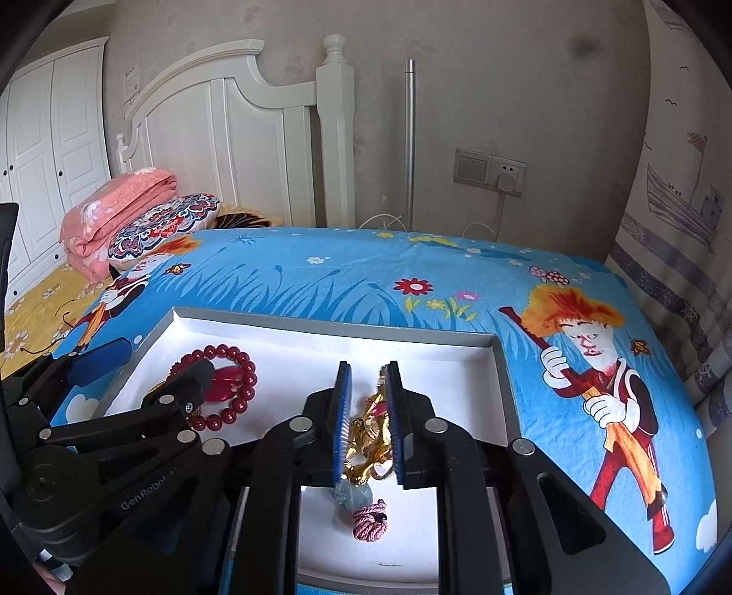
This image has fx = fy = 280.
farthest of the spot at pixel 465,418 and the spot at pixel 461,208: the spot at pixel 461,208
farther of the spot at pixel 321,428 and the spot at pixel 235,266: the spot at pixel 235,266
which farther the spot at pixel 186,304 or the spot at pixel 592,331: the spot at pixel 186,304
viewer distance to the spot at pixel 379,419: 16.0 centimeters
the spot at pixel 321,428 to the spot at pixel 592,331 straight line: 31.1 centimeters
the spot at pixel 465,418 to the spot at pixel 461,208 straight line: 61.5 centimeters
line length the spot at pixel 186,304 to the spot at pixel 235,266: 8.6 centimeters
